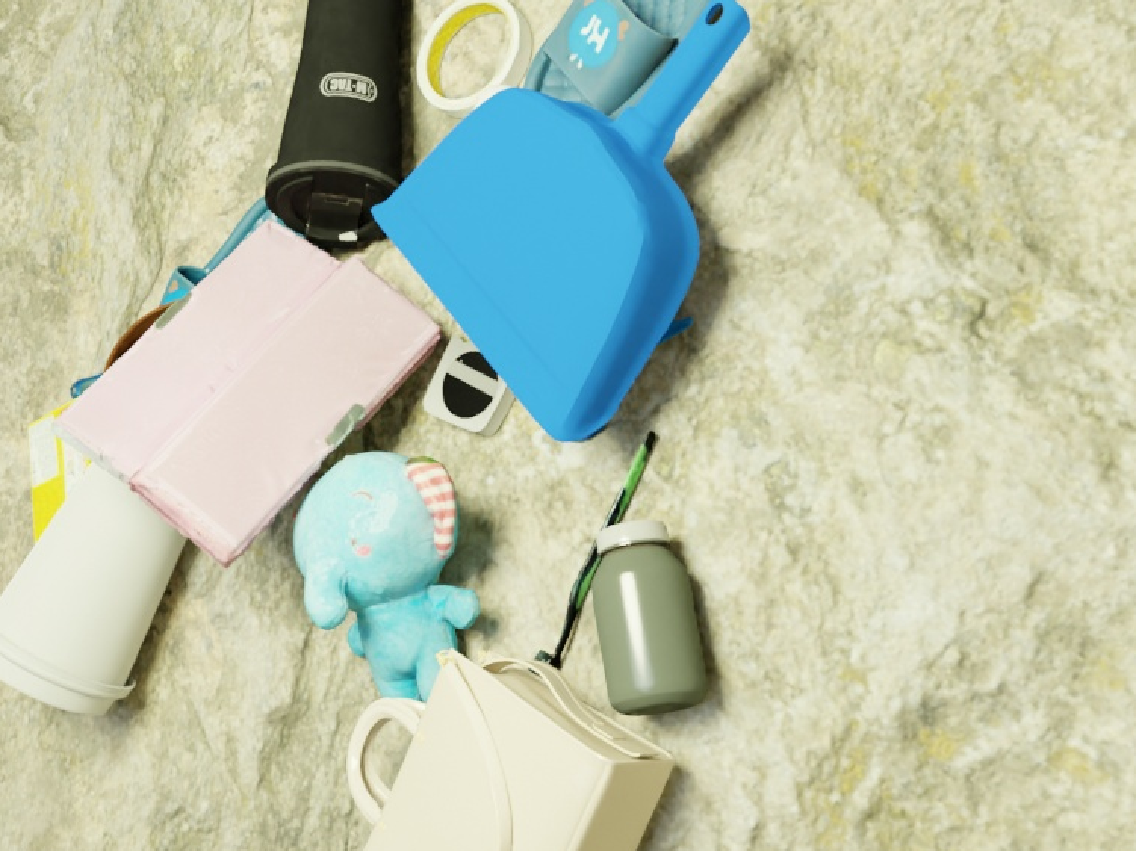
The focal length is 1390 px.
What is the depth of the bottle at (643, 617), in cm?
82.6
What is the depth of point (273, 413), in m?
0.942
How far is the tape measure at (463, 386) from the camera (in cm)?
97.0
